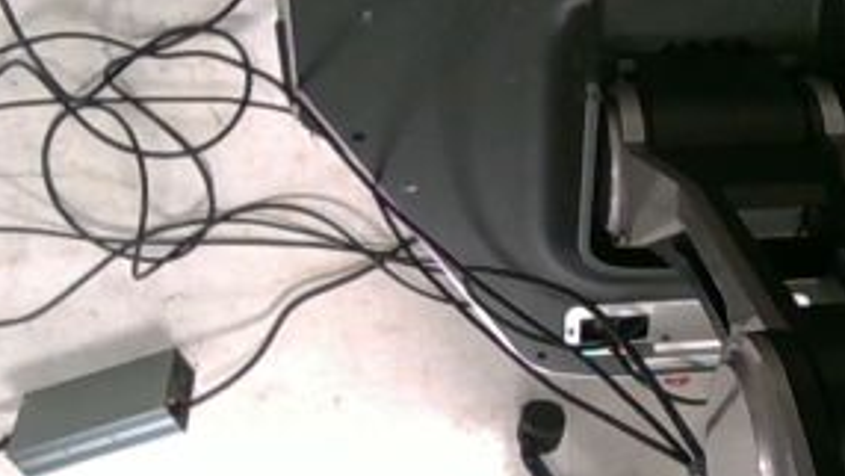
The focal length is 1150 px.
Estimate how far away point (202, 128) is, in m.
1.174
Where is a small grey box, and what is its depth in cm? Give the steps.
Position in the image: (98, 412)
Endpoints: (8, 440), (194, 382)
Apparent size = √((194 − 8)² + (440 − 382)²) = 195 px
Real size ≈ 22.6 cm
Depth = focal length × real size ÷ apparent size = 1150 × 22.6 ÷ 195 = 133.3 cm
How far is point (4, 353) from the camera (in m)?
1.332
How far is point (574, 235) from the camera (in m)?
0.907
